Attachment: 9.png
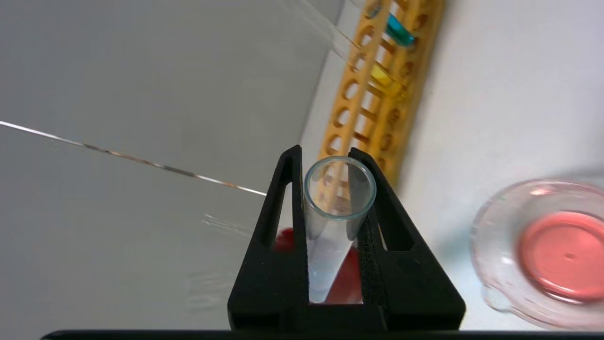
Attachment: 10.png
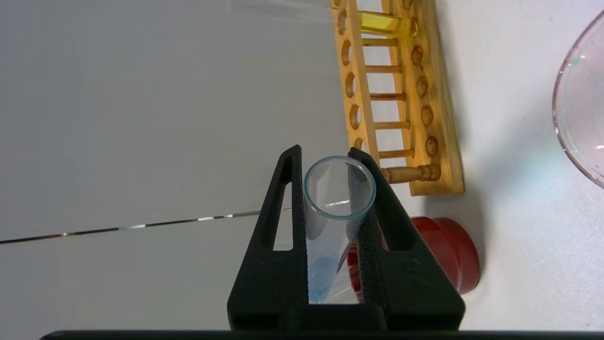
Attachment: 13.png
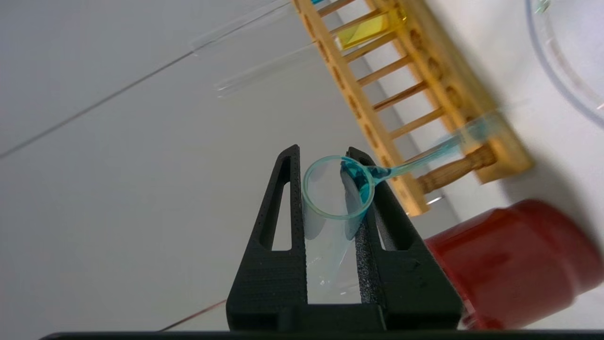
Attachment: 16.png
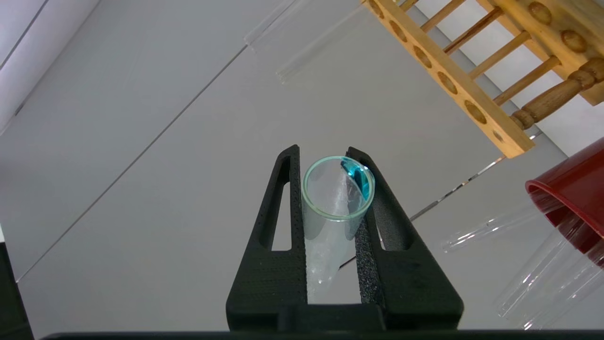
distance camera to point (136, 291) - 60.2 cm
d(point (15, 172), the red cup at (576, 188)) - 107.2 cm
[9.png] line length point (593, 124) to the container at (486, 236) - 10.5 cm
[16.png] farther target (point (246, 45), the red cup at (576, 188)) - Point (246, 45)
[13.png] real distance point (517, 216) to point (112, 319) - 54.6 cm
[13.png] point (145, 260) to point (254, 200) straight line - 19.8 cm
